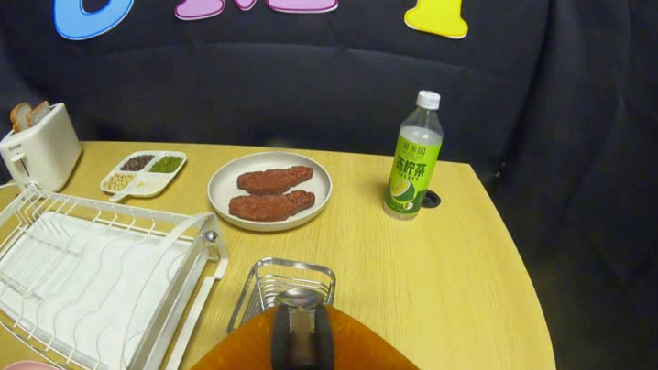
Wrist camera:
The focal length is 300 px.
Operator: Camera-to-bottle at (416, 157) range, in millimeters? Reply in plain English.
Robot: Maybe 378 mm.
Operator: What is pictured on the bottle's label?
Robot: The label has a lemon or lime picture along with Chinese characters.
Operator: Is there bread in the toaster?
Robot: Yes, slices of bread are sticking out of the toaster.
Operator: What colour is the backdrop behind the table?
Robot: Black or very dark.
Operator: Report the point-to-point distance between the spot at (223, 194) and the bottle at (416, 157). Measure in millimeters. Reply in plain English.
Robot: Estimated: 302 mm.
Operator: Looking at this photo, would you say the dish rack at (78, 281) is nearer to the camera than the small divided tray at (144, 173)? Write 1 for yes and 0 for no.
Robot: 1
